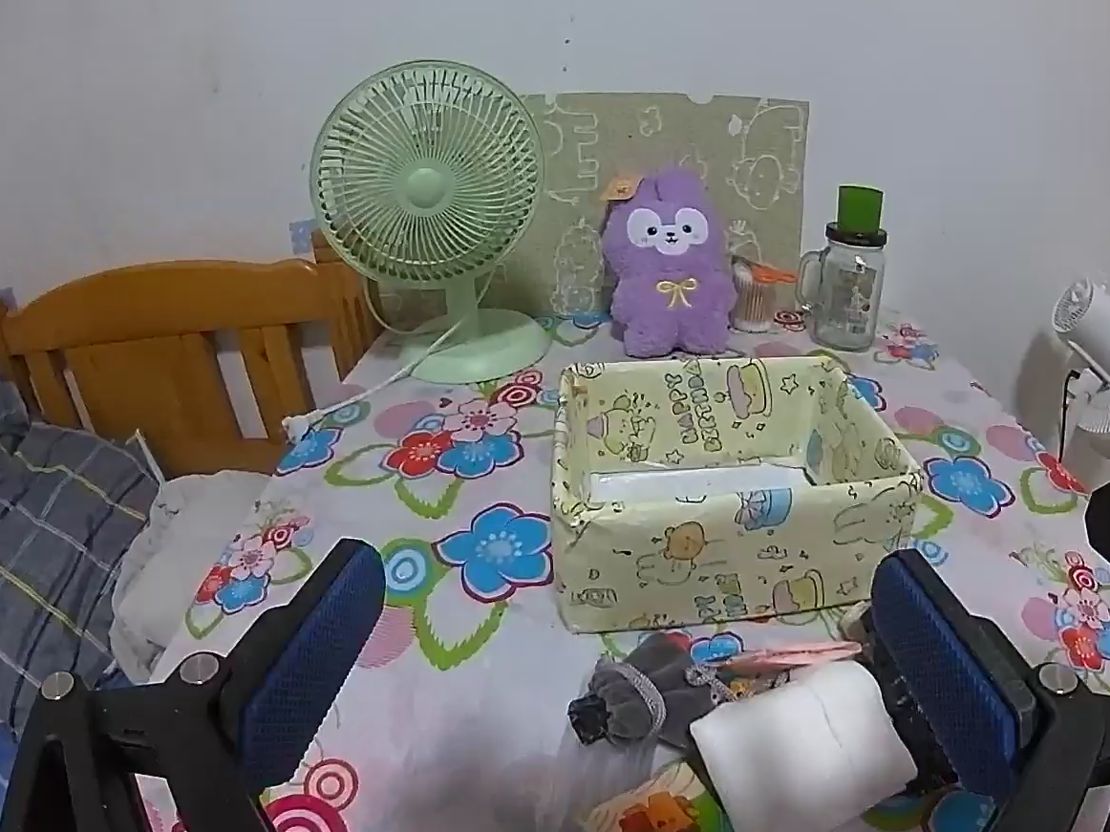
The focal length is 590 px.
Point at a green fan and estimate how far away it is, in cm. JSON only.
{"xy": [432, 206], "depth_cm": 47.5}
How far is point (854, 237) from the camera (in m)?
0.603
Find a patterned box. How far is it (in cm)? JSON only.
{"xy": [714, 550], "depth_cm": 28.2}
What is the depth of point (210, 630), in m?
0.286
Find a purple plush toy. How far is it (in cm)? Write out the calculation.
Pixel: (672, 273)
Opposite edges: (611, 272), (728, 255)
Apparent span = sqrt((728 - 611)^2 + (272 - 255)^2) = 118 px
Actual span: about 13.4 cm
Depth = focal length * actual span / apparent span = 590 * 13.4 / 118 = 67.0 cm
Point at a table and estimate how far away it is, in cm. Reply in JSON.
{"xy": [447, 806], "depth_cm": 21.3}
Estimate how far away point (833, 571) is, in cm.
30.2
